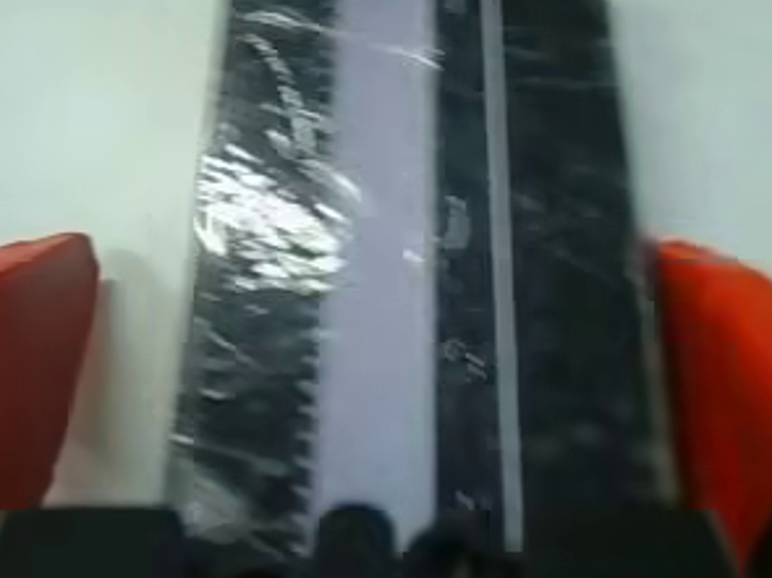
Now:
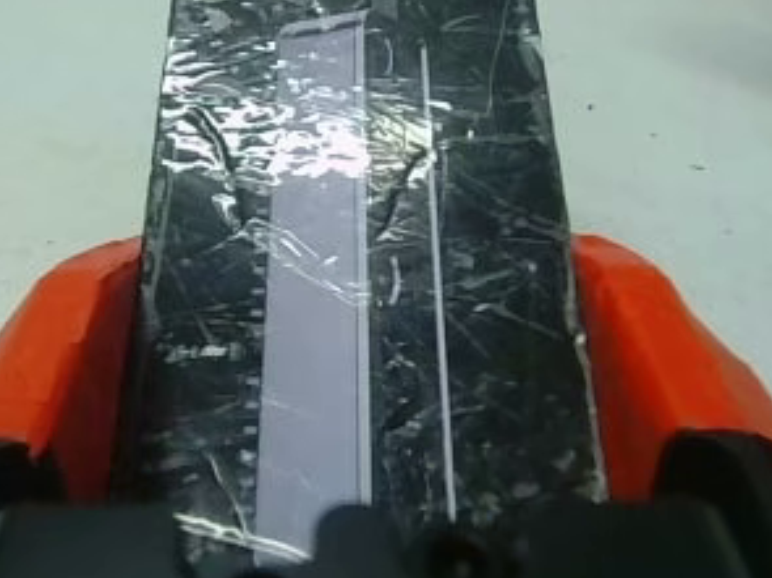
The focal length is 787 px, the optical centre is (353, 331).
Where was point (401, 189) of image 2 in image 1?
moved
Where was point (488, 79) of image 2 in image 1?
moved
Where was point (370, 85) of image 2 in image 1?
moved
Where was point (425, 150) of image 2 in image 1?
moved
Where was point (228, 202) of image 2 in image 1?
moved
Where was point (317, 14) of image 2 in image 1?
moved
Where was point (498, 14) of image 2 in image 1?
moved
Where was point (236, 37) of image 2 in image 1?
moved
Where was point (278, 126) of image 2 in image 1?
moved
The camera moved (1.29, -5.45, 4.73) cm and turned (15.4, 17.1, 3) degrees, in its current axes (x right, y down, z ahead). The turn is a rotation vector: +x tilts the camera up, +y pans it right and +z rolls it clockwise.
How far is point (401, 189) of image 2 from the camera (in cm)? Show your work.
Same point in image 1: it moved, so can't triangulate
Depth ~ 11.6 cm
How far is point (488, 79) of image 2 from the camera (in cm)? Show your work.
Same point in image 1: it moved, so can't triangulate
Depth ~ 12.5 cm
